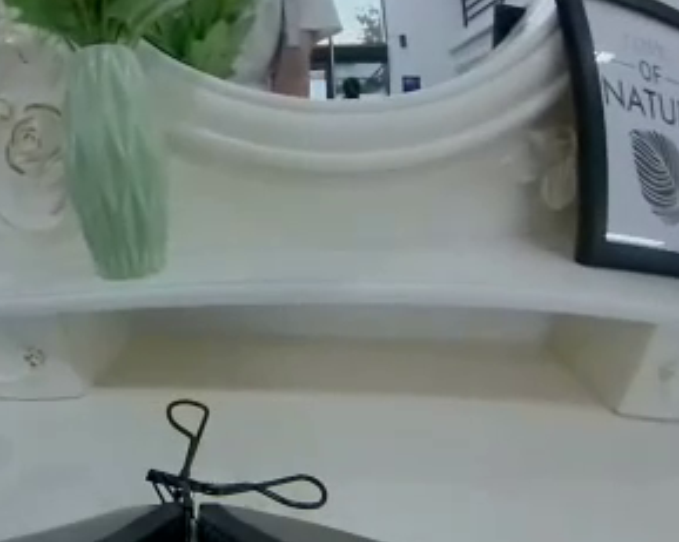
Question: Camera-to-spot at (59, 109) range in centimetres? Round it. Answer in a sentence.
Answer: The spot at (59, 109) appears at a camera distance of 22cm.

Question: Not the pixel distance, the real one: how far is the spot at (19, 470) from the spot at (24, 510) in centimetres? Round it. Answer in a sentence.
Answer: Going straight from the spot at (19, 470) to the spot at (24, 510) covers 3cm.

Question: Of the spot at (170, 158) and the spot at (24, 510), which is a longer way from the camera? Answer in a sentence.
Answer: For the spot at (170, 158) versus the spot at (24, 510), the deeper object is the spot at (170, 158).

Question: Compare the depth of the spot at (19, 470) and the spot at (318, 106). Which is farther? Answer in a sentence.
Answer: Comparing how far the spot at (19, 470) and the spot at (318, 106) are from the camera, the farther is the spot at (318, 106).

Question: depth of the spot at (355, 181) relative to the spot at (417, 522), how much more
Give it in centimetres. Round it. Answer in a sentence.
Answer: The distance from the camera to the spot at (355, 181) exceeds that to the spot at (417, 522) by 12cm.

Question: Estimate the true distance between the spot at (59, 109) and the spot at (318, 106). Give it in centimetres. Round it. Answer in a sentence.
Answer: The segment joining the spot at (59, 109) and the spot at (318, 106) has a length of 20cm.

Question: what is distance between the spot at (170, 158) and the spot at (417, 522)
Give it in centimetres. Round it. Answer in a sentence.
Answer: The vector from the spot at (170, 158) to the spot at (417, 522) has a length of 28cm.

